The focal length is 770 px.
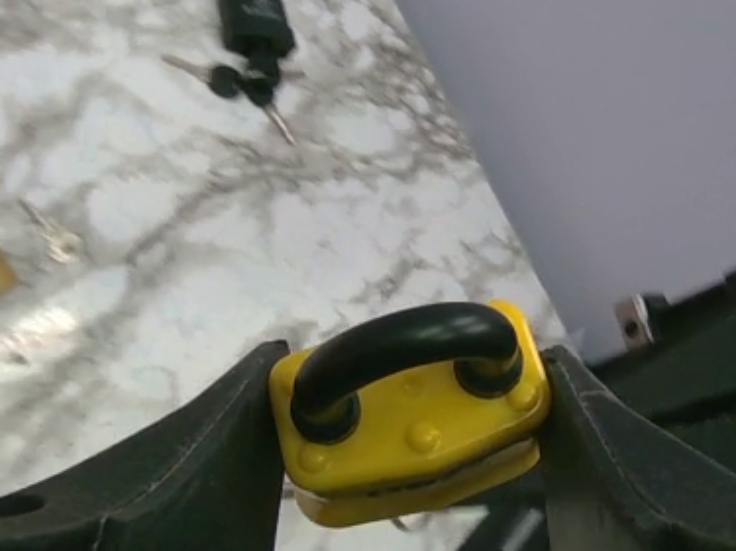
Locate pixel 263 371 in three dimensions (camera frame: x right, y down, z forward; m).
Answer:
(-0.017, 0.016, 0.131)

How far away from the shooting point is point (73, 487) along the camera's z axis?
8.5 cm

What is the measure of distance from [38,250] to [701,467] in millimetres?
441

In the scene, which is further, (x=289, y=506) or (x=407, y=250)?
(x=407, y=250)

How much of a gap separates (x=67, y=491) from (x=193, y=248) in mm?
454

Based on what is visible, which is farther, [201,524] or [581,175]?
[581,175]

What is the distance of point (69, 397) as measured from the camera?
1.457 feet

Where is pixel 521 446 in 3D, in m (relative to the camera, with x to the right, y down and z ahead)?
(0.024, 0.027, 0.120)

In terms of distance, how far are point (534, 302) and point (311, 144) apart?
0.958ft

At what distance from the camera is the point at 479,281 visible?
0.725m

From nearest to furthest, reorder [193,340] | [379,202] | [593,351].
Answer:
1. [193,340]
2. [379,202]
3. [593,351]

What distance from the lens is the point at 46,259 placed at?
0.461m

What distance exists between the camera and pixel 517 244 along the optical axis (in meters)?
0.787

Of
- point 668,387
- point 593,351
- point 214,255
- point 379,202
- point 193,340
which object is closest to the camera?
point 668,387

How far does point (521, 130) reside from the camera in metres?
0.798

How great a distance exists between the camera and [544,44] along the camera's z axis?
74.9 cm

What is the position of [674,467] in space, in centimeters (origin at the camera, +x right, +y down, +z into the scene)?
(3.4, 2.2, 8.3)

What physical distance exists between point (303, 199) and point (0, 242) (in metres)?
0.227

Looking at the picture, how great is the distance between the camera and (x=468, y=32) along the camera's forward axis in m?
0.795

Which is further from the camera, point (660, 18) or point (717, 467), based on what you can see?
point (660, 18)

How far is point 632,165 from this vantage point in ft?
2.417

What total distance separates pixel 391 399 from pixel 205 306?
0.422m

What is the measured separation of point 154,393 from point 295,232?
0.560ft
